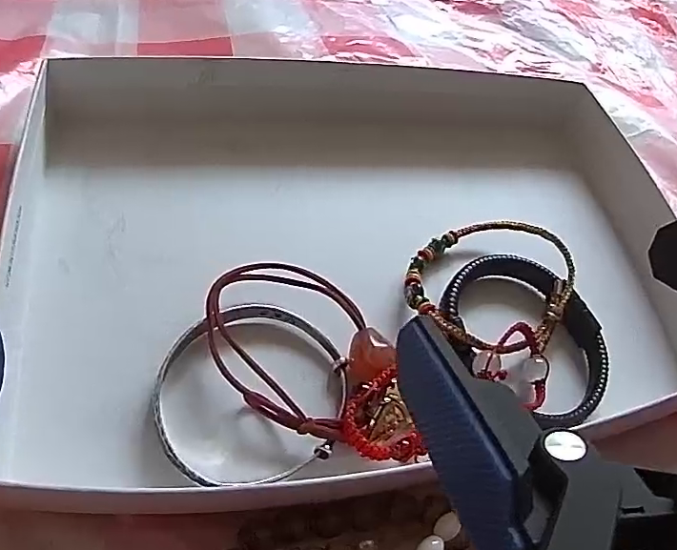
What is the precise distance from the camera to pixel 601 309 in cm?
25.9

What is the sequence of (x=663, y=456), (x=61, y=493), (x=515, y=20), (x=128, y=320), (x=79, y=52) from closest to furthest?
(x=61, y=493), (x=128, y=320), (x=663, y=456), (x=79, y=52), (x=515, y=20)

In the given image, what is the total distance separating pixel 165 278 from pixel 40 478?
0.088 metres

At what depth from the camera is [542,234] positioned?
258 mm

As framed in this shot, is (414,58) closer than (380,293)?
No

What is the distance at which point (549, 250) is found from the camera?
273 mm

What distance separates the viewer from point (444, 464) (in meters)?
0.094

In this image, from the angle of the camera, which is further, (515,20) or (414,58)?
(515,20)

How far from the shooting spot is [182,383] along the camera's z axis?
191 millimetres

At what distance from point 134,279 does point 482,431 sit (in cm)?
15.8

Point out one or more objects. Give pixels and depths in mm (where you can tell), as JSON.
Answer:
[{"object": "red cord bracelet", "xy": [248, 300]}, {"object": "black braided bracelet", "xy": [586, 339]}, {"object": "multicolour beaded cord", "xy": [485, 231]}, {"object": "silver bangle", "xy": [171, 388]}, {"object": "orange stone", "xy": [371, 354], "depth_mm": 201}, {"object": "white tray", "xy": [13, 254], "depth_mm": 174}]

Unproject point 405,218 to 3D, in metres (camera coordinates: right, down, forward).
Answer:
(0.030, -0.024, 0.261)

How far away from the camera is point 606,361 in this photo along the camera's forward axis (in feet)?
0.748

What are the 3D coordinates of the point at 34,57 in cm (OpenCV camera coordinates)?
(-16.6, -11.9, 27.7)

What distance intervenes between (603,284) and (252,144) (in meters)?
0.183

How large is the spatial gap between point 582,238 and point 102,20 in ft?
1.017

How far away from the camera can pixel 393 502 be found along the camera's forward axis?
0.581ft

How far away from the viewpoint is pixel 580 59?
0.416 meters
